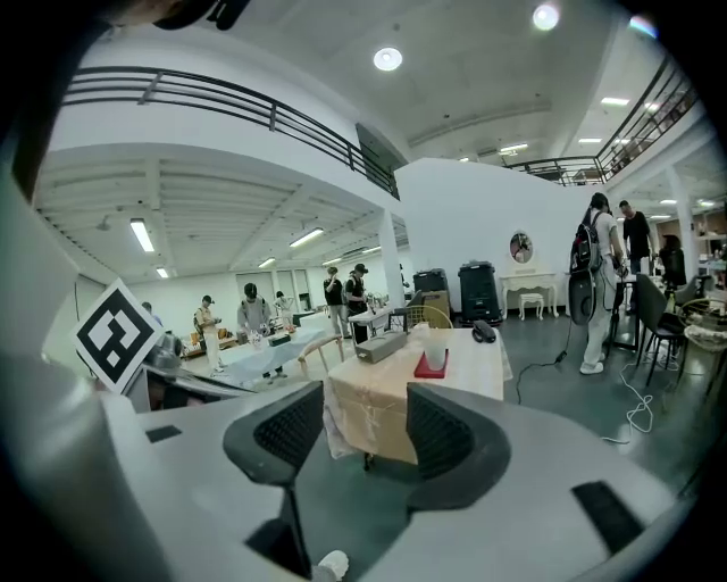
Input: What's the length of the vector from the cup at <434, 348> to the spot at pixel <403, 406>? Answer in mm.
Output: I get 216mm.
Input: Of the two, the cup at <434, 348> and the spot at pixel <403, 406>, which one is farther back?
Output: The cup at <434, 348>, I'd say.
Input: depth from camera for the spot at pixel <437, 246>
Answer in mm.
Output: About 3166mm from the camera.
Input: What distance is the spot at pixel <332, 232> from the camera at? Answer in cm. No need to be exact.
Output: The spot at pixel <332, 232> sits about 417cm away.
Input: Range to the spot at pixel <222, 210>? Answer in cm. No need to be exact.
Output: It's roughly 208cm from the lens.
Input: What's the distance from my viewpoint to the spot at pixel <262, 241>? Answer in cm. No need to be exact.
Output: I'd say 359cm.
